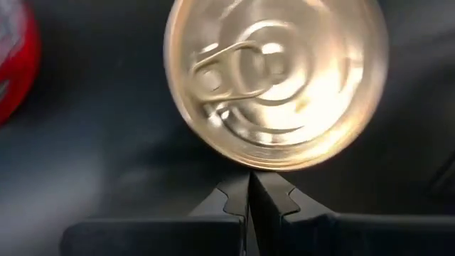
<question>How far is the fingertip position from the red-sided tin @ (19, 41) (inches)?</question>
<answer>4.7 inches</answer>
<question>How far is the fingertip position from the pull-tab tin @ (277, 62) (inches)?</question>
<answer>2.1 inches</answer>
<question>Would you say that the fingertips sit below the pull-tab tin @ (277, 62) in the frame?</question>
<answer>yes</answer>
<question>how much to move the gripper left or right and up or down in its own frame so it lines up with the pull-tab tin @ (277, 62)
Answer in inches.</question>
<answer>0.5 inches to the right and 1.9 inches up</answer>
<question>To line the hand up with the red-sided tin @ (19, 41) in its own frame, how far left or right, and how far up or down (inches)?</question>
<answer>4.1 inches to the left and 2.3 inches up</answer>
